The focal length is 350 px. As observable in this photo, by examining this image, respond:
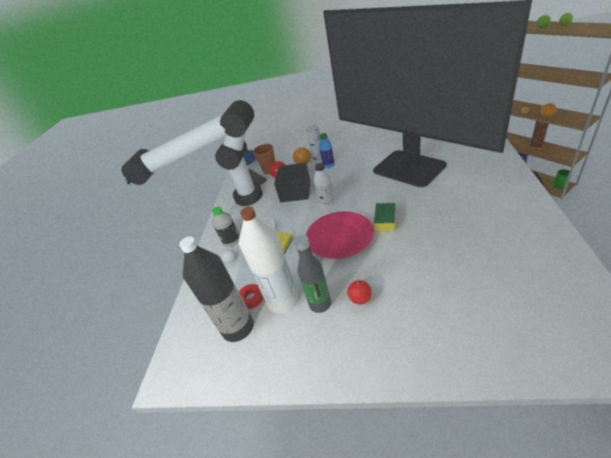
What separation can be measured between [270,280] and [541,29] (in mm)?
2100

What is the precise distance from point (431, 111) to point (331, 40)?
1.350 feet

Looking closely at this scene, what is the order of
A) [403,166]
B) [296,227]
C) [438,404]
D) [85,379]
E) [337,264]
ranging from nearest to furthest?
[438,404] < [337,264] < [296,227] < [403,166] < [85,379]

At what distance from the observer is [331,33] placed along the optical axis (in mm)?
1144

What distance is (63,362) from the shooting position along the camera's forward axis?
2.082 meters

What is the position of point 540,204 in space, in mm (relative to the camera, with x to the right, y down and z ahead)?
(676, -69, 1004)

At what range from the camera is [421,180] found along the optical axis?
1184mm

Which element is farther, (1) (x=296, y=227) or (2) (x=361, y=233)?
(1) (x=296, y=227)

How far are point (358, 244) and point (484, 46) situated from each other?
0.594 metres

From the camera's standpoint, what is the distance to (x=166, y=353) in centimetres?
88.8

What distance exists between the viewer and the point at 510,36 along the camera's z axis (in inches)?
31.84

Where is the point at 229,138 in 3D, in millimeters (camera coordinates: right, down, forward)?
(-248, -295, 1137)

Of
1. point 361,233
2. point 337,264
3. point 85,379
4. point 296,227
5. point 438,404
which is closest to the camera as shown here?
point 438,404

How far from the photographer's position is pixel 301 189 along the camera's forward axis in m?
1.226

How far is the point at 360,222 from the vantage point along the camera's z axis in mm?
1085

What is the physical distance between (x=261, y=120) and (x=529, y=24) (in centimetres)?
161.4

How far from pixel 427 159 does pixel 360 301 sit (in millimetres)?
674

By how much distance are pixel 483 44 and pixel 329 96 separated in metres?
1.136

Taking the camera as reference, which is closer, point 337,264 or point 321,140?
point 337,264

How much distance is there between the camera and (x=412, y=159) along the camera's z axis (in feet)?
4.069

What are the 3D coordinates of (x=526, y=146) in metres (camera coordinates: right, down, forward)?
(1.464, -0.544, 2.311)

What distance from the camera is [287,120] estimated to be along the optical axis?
5.903ft

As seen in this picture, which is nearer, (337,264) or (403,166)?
(337,264)
